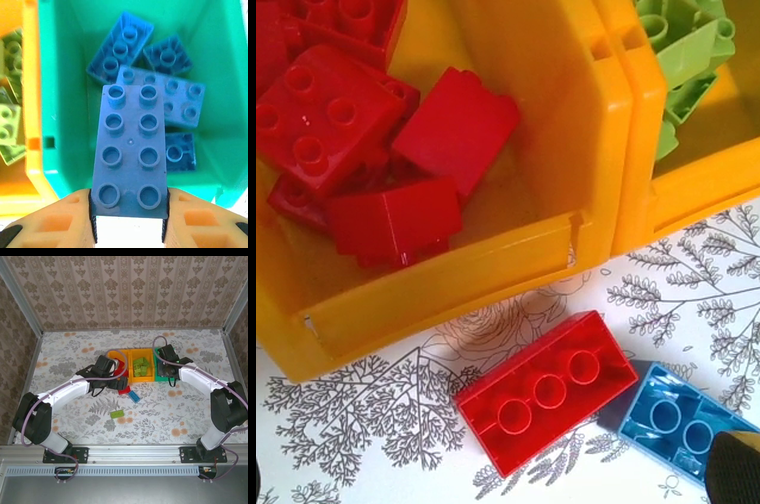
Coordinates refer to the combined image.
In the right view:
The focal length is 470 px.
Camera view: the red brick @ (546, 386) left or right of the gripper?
right

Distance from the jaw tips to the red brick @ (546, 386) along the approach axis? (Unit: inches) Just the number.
2.8

